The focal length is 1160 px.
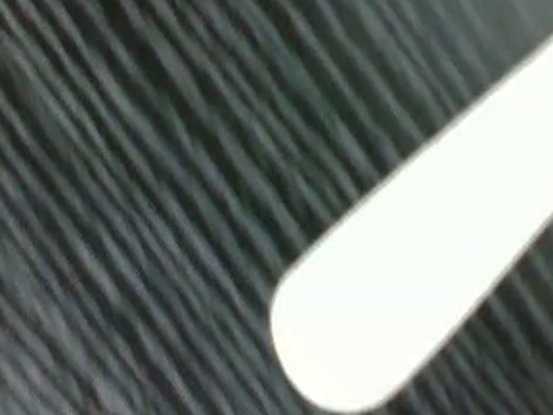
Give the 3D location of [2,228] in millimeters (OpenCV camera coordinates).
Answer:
(-47, 4, 201)

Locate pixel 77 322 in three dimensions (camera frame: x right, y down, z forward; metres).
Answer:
(-0.035, 0.020, 0.203)

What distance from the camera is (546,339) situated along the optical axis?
8.25 inches

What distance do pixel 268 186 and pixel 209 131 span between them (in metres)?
0.014

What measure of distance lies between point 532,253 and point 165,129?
0.227ft

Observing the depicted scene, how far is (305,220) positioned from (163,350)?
34 millimetres

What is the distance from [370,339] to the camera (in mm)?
205

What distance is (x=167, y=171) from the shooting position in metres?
0.203

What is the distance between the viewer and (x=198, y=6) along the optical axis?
201 mm

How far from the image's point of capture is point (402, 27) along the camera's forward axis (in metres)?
0.204

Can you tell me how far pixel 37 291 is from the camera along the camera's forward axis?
0.664 ft

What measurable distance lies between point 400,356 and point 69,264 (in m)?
0.060

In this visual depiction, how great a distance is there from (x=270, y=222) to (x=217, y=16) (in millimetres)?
37

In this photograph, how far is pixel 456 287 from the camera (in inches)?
8.11

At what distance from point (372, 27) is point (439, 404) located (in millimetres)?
68

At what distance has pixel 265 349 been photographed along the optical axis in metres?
0.206

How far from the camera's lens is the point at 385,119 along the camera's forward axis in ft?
0.672

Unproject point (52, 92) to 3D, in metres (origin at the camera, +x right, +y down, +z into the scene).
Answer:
(-0.039, -0.020, 0.201)
